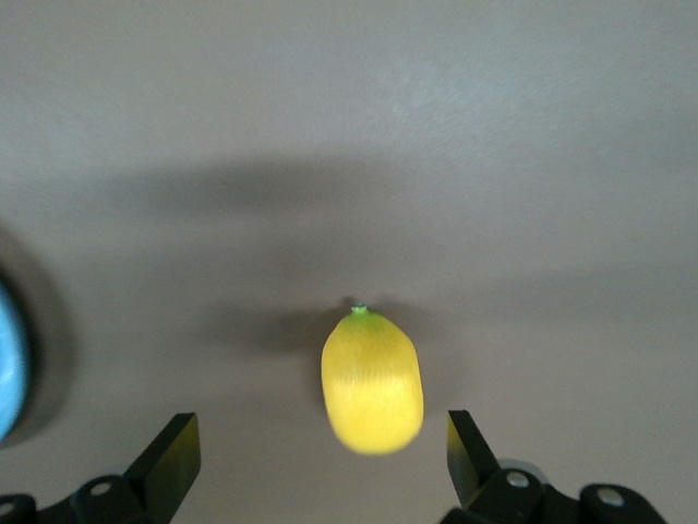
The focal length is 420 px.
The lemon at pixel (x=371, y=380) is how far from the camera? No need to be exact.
roughly 0.23 meters

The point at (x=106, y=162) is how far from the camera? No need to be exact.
roughly 0.26 meters

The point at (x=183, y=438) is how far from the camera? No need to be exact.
roughly 0.14 meters

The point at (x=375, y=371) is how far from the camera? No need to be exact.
roughly 0.23 meters

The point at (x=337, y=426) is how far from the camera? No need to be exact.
roughly 0.24 meters

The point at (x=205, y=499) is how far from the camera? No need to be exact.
roughly 0.33 meters

